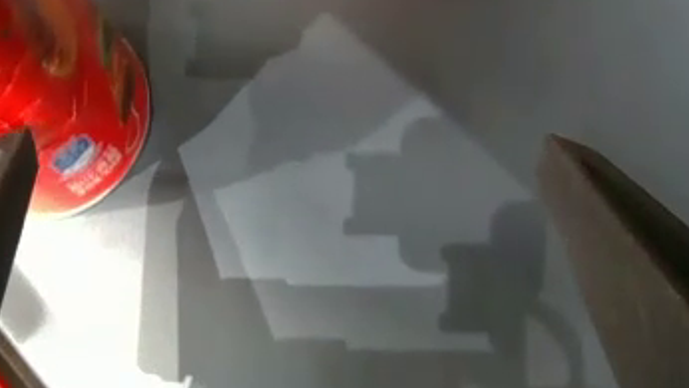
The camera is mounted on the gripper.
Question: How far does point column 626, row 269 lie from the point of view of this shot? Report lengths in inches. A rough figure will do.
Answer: I'd say 4 in.

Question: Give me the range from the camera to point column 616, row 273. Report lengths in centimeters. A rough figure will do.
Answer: That's 11 cm.

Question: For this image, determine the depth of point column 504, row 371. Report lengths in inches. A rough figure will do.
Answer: 8 in.

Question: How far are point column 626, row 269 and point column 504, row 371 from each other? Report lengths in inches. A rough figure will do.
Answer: Approximately 5 in.

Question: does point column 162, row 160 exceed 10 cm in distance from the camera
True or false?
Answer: True.

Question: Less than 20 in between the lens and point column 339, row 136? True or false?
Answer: True.

